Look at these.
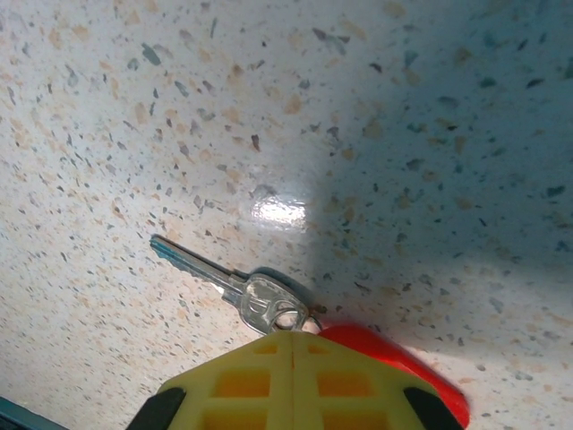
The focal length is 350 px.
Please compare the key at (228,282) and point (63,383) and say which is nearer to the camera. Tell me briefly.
The key at (228,282) is in front.

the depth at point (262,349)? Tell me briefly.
Close to 80 millimetres.

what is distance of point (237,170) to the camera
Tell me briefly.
The camera is 82 millimetres from point (237,170).

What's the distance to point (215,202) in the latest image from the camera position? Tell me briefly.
The camera is 90 millimetres from point (215,202) in the latest image.

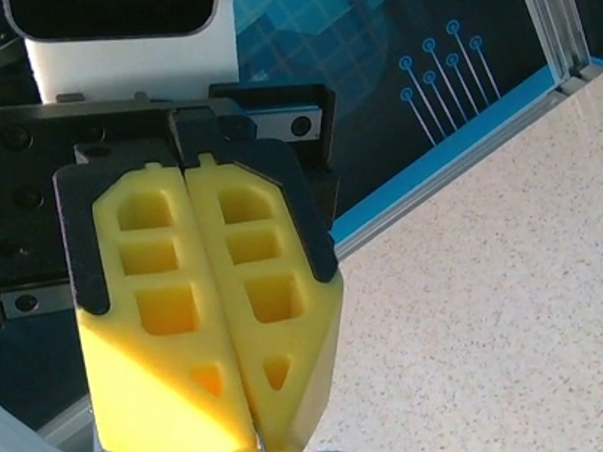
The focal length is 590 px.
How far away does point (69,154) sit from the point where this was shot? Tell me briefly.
I'd estimate 133 millimetres.

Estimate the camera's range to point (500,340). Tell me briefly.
Close to 589 millimetres.

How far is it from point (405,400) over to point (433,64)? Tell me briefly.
They're about 450 millimetres apart.

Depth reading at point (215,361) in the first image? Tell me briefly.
I'd say 74 millimetres.

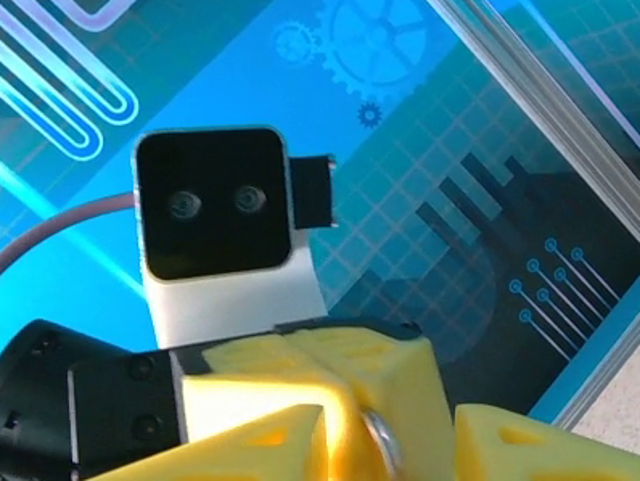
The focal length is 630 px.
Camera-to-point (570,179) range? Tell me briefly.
Roughly 813 millimetres.

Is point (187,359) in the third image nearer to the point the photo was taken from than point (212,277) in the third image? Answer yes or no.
yes

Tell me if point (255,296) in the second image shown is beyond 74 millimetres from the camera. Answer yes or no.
yes

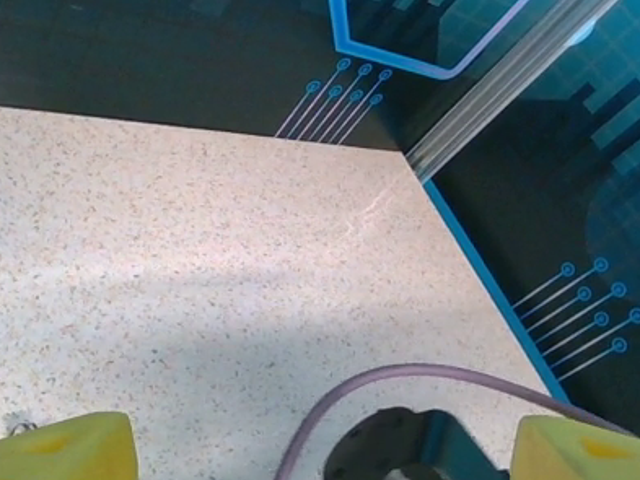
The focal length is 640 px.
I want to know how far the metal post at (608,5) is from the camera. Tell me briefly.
The camera is 765 millimetres from the metal post at (608,5).

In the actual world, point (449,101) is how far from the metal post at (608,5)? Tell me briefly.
My estimate is 229 millimetres.

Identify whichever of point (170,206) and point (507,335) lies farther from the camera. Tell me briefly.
It would be point (507,335).

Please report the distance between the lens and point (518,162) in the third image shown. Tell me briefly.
Close to 797 millimetres.

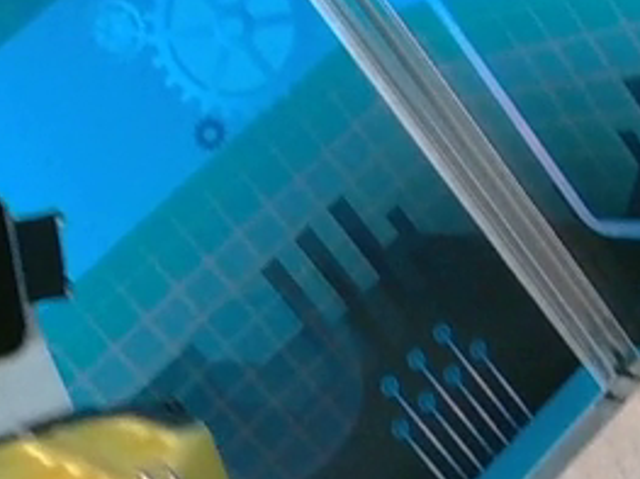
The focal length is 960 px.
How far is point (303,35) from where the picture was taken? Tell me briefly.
About 870 millimetres from the camera.

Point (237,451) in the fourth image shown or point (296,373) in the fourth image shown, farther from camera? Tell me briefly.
Point (296,373) in the fourth image shown is further away.

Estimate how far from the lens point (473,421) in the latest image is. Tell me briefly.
Depth: 965 millimetres.

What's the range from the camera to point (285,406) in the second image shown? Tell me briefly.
It's about 94 millimetres away.

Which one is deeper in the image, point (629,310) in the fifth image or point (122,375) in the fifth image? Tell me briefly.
The more distant is point (629,310) in the fifth image.

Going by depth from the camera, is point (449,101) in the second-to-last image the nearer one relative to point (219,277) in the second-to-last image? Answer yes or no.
no

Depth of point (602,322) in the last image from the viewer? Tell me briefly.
980 millimetres from the camera.

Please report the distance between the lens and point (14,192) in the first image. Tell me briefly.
Point (14,192) in the first image sits about 125 millimetres away.

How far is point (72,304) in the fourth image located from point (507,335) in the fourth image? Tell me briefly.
I get 544 millimetres.

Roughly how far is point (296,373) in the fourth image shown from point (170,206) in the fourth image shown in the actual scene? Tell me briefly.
Around 197 millimetres, point to point.

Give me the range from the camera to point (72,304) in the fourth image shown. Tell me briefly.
I'd estimate 482 millimetres.

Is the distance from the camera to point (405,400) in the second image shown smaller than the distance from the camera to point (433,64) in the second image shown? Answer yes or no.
yes

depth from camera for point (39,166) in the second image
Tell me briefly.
Somewhere near 132 millimetres.

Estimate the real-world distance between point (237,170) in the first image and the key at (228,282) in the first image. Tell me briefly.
I'd say 38 millimetres.

